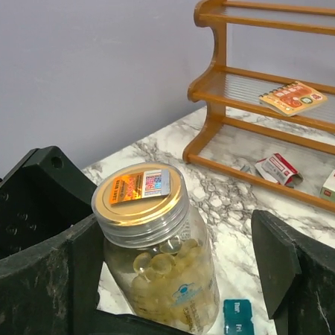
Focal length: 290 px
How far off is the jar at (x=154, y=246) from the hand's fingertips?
That's about 1.3in.
